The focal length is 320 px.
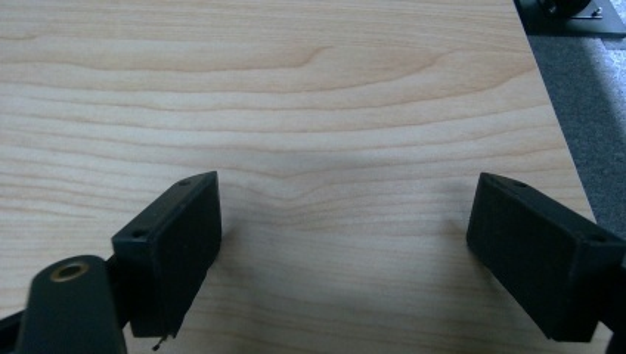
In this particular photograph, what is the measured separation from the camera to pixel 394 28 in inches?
5.89

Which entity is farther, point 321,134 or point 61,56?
point 61,56

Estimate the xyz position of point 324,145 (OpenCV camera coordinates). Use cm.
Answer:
(0.5, -1.2, 12.0)

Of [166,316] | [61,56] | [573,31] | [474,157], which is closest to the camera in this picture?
[166,316]

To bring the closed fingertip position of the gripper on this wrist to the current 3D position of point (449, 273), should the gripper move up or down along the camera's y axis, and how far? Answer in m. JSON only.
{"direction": "down", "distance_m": 0.022}

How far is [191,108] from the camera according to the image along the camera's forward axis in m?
0.13

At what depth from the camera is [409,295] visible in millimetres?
97

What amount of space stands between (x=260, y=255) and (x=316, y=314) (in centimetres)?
2.5

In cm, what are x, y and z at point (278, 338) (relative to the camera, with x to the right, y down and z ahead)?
(-1.0, 4.6, 9.2)

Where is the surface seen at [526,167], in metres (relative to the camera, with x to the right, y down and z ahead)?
(0.078, -0.004, 0.116)

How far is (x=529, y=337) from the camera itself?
0.300ft

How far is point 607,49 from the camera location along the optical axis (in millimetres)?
997

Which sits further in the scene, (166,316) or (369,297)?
(369,297)

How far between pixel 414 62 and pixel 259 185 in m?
0.09

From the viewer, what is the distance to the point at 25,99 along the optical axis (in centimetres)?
13.1

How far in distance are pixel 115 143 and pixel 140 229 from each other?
75mm

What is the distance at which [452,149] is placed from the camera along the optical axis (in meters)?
0.12

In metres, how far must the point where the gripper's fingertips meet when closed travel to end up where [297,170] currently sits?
0.02

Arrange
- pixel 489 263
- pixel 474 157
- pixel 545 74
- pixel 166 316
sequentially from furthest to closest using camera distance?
pixel 545 74 > pixel 474 157 > pixel 489 263 > pixel 166 316

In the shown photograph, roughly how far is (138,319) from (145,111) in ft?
0.29

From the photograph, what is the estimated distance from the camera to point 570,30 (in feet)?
3.42

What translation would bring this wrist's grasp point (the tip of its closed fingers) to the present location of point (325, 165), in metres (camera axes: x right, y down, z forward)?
(-0.004, -0.013, 0.004)

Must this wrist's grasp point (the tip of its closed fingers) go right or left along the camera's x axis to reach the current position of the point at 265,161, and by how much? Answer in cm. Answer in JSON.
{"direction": "left", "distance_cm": 2.6}

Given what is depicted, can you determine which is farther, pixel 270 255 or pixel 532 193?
pixel 270 255

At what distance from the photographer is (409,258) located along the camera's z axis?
0.10 metres

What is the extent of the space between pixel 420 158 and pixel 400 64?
0.156 ft

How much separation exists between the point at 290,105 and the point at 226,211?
50 mm
